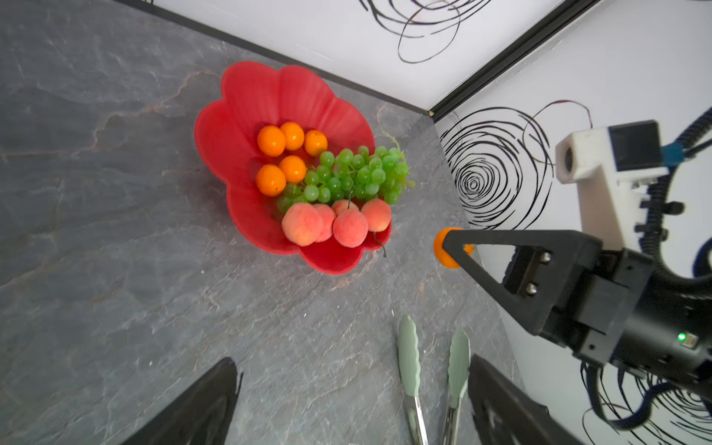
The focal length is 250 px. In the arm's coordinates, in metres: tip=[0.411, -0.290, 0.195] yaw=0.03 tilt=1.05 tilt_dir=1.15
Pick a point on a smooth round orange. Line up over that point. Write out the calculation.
Smooth round orange: at (270, 138)
Spot straight below the gripper: (226, 359)
Gap right in the picture ≈ -0.001 m
Gap up in the picture ≈ 0.217 m
Picture right, in the arm's axes = (cos(yaw), sin(yaw)) = (cos(0.03), sin(0.03)) = (1.000, 0.030)
Picture up, in the arm's axes = (-sin(yaw), cos(yaw)) = (-0.030, 1.000)
Move = gap right * picture right + gap up * picture up = -0.001 * (1.000, 0.030) + 0.217 * (-0.030, 1.000) = (-0.008, 0.217) m
New position = tip + move = (0.411, -0.290) + (-0.008, 0.217) = (0.403, -0.073) m
Length of the move = sqrt((-0.008)^2 + 0.217^2) = 0.217 m
Lined up to begin with (within 0.02 m)? 0.217 >= 0.02, so no
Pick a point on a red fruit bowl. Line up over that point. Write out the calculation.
Red fruit bowl: at (268, 96)
Spot straight below the gripper: (226, 359)
Gap right in the picture ≈ -0.014 m (measured in the arm's xy plane; from this camera angle, the point appears right of the landing spot)
Gap up in the picture ≈ 0.270 m
Picture right, in the arm's axes = (cos(yaw), sin(yaw)) = (cos(0.03), sin(0.03)) = (1.000, 0.030)
Picture up, in the arm's axes = (-sin(yaw), cos(yaw)) = (-0.030, 1.000)
Move = gap right * picture right + gap up * picture up = -0.014 * (1.000, 0.030) + 0.270 * (-0.030, 1.000) = (-0.022, 0.270) m
New position = tip + move = (0.411, -0.290) + (-0.022, 0.270) = (0.389, -0.020) m
Length of the move = sqrt((-0.022)^2 + 0.270^2) = 0.271 m
Lined up to begin with (within 0.02 m)? 0.271 >= 0.02, so no
